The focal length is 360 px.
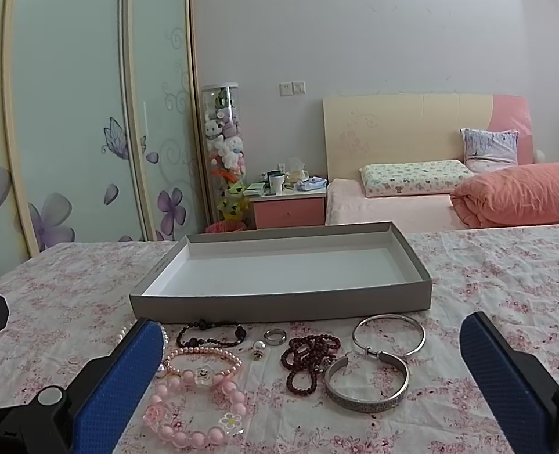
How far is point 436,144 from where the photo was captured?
2165 millimetres

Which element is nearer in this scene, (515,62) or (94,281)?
(94,281)

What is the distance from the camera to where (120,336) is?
13.50 inches

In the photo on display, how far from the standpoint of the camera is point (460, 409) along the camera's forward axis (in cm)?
20.9

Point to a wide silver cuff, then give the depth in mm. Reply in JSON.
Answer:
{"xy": [367, 384], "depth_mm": 256}

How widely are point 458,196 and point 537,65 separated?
4.991 ft

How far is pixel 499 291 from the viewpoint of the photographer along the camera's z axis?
0.348m

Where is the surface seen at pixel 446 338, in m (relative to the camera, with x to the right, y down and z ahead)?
(0.151, 0.104, 0.292)

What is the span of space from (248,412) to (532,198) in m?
1.255

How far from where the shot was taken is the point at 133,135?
64.08 inches

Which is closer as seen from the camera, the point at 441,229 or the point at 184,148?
the point at 441,229

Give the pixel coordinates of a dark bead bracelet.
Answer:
[212,334]

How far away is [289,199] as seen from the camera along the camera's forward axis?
2.146m

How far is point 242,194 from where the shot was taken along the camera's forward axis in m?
2.318

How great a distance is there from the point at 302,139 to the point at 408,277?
2.080 meters

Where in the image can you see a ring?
[275, 335]

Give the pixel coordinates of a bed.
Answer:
(395, 213)

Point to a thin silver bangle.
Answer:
[388,335]

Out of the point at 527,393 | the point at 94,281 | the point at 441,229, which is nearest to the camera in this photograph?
the point at 527,393

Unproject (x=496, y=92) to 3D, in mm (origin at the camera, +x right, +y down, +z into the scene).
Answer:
(1507, -949, 2055)

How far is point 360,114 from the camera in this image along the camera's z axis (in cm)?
220.8

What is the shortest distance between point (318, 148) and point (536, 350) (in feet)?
7.344

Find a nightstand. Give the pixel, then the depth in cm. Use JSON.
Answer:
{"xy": [289, 203], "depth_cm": 215.5}
